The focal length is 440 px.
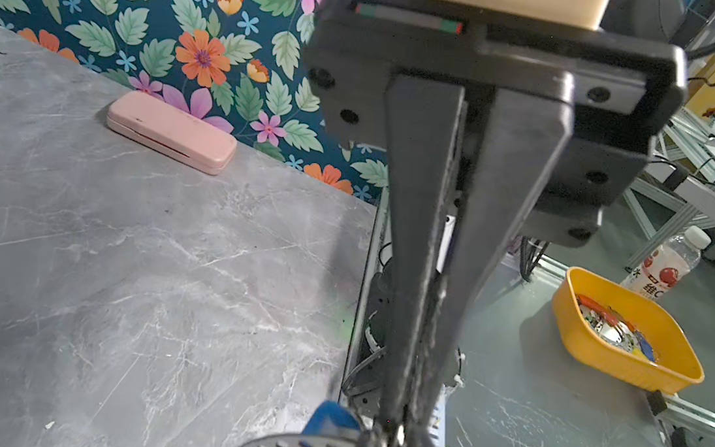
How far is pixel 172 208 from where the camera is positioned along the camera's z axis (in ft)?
1.910

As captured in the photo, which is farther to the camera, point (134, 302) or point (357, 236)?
point (357, 236)

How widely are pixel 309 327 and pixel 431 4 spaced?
0.460 meters

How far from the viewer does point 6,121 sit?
1.885 feet

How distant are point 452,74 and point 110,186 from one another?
1.839ft

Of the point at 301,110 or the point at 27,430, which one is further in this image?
the point at 301,110

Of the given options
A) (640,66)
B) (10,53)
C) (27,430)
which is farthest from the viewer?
(10,53)

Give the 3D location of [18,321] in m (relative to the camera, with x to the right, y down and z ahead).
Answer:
(-0.301, 0.081, 0.428)

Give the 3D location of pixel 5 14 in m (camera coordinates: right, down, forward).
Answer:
(-0.560, -0.316, 0.747)

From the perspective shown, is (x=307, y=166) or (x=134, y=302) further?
(x=307, y=166)

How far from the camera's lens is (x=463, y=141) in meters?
0.111

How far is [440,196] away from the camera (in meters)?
0.105

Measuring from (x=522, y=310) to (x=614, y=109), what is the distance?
65.1 centimetres

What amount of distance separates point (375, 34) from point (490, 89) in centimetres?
3.5

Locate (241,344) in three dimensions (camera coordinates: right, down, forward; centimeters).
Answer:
(-12.2, 12.0, 49.3)

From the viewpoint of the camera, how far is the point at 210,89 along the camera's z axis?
762 mm

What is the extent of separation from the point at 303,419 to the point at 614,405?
48.7 centimetres

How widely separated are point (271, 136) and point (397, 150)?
714 millimetres

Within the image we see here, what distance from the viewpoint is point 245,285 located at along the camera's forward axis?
545 millimetres

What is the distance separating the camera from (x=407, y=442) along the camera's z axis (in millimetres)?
88

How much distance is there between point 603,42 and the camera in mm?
111

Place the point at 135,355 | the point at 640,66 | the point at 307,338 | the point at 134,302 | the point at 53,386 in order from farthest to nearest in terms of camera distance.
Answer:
the point at 307,338
the point at 134,302
the point at 135,355
the point at 53,386
the point at 640,66

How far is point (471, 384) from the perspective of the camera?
569mm
